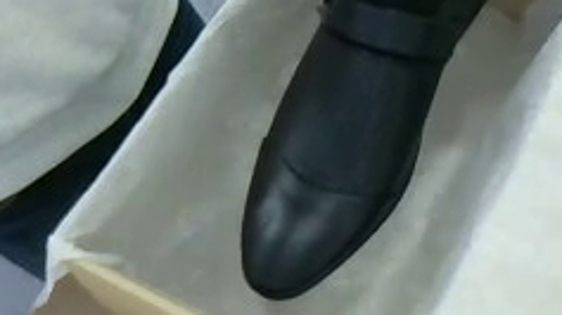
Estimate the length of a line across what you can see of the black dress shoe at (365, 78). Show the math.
True span ≈ 7.3 cm
Edge pixels: (306, 53), (428, 105)
Span in pixels = √((428 − 306)² + (105 − 53)²) = 133 px
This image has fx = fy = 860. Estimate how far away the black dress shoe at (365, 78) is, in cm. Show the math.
Distance from the camera = focal length × true span / span in pixels = 860 × 7.3 / 133 = 47.2 cm
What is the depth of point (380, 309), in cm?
54.4
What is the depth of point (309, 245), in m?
0.474
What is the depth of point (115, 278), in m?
0.459
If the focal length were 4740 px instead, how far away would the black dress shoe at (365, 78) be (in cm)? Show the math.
Distance from the camera = focal length × true span / span in pixels = 4740 × 7.3 / 133 = 260.2 cm
